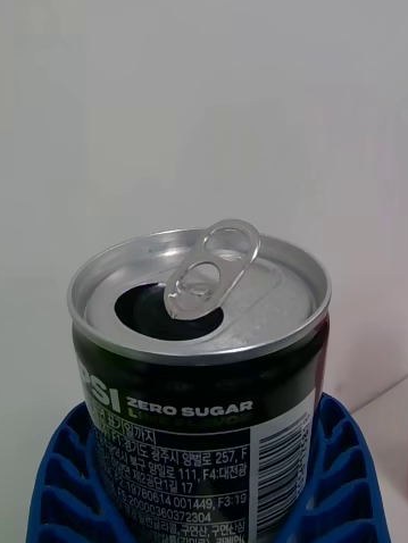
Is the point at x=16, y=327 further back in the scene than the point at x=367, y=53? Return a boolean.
False
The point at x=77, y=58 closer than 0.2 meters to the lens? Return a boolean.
False
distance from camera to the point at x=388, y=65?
0.390 meters
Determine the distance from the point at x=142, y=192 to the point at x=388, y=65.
0.261 meters
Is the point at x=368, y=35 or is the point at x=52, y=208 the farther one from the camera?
The point at x=368, y=35
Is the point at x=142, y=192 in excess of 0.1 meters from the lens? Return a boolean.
True
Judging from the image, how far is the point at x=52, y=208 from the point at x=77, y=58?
0.089 meters
